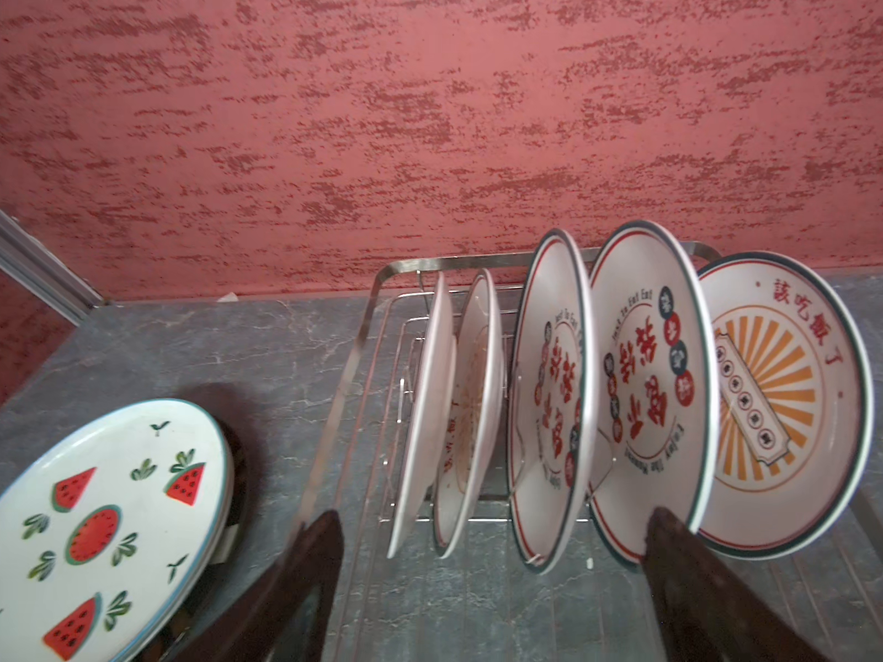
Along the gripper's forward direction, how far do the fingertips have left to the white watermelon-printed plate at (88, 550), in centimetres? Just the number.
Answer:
12.3
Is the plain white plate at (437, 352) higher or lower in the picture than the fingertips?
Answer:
higher
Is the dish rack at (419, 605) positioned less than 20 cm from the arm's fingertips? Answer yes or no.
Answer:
no
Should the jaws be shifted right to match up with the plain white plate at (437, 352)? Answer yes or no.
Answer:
no
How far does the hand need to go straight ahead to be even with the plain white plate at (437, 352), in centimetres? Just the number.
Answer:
10.8
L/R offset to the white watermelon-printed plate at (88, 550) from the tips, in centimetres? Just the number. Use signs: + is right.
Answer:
-31.9
